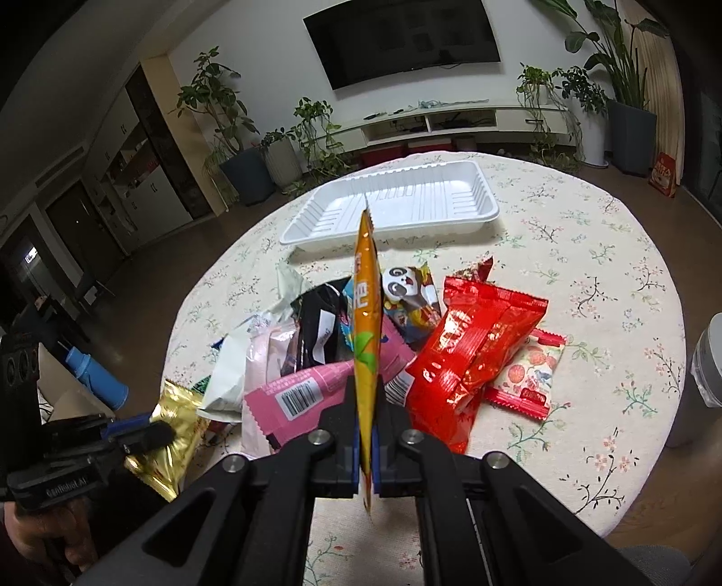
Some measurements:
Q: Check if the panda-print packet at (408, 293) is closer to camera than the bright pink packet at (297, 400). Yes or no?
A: no
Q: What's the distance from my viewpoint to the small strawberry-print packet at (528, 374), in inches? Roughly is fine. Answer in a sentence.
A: Along the camera's viewing axis, the small strawberry-print packet at (528, 374) is 5 in out.
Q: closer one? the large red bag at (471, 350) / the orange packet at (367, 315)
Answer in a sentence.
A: Depth-wise, of the large red bag at (471, 350) and the orange packet at (367, 315), the nearer is the orange packet.
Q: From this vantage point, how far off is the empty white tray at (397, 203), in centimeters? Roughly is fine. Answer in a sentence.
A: The distance between the lens and the empty white tray at (397, 203) is 40 cm.
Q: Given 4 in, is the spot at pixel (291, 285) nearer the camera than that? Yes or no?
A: no
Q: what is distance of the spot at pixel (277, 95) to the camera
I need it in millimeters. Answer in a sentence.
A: In camera coordinates, the spot at pixel (277, 95) has a depth of 1727 mm.
